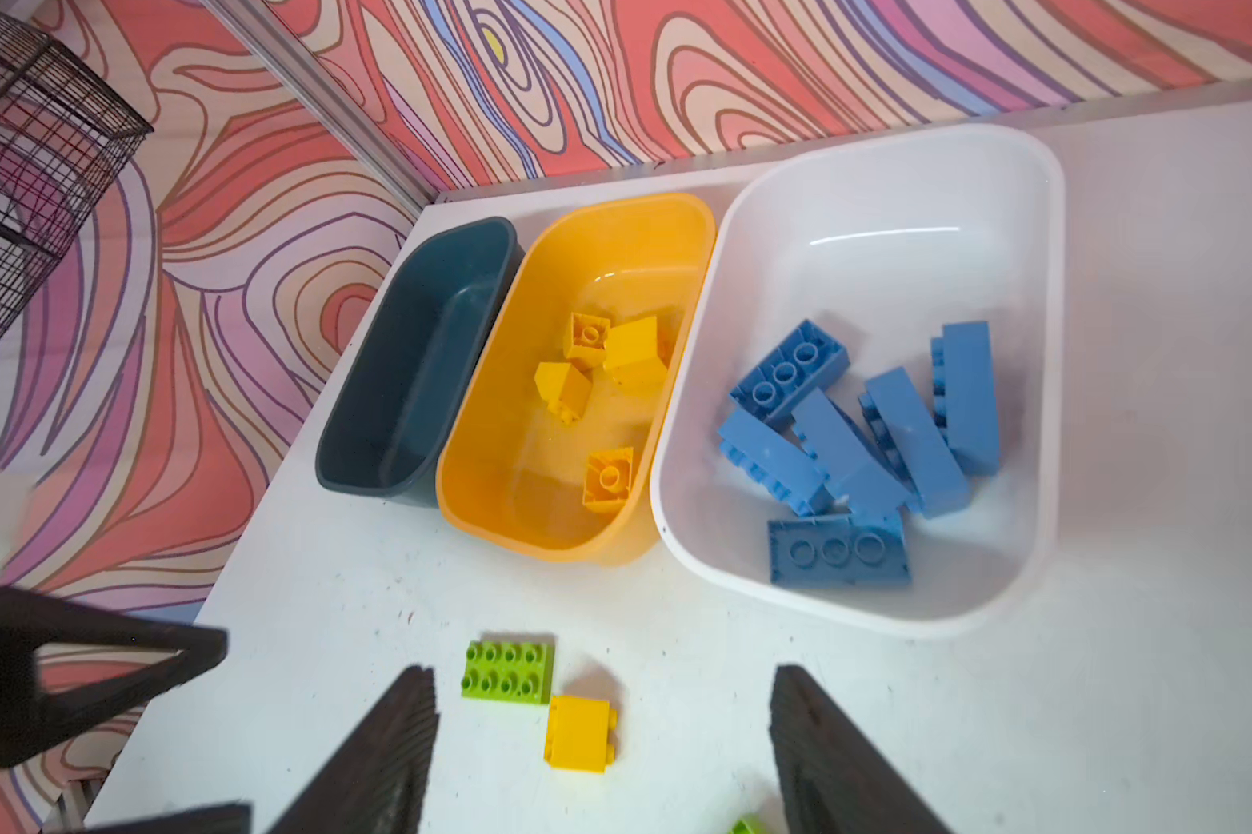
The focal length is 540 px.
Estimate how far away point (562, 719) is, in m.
0.288
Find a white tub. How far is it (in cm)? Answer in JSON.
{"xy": [883, 239], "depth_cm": 34.0}
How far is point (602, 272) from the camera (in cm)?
45.8
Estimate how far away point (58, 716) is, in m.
0.209
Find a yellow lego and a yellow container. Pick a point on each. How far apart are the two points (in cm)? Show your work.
Yellow lego: at (579, 748), depth: about 28.4 cm
Yellow container: at (617, 262), depth: about 44.6 cm
Difference across the image: about 27.7 cm
Depth difference = 44.6 - 28.4 = 16.2 cm
Distance = sqrt(difference across the image^2 + depth difference^2) = sqrt(27.7^2 + 16.2^2) = 32.1 cm
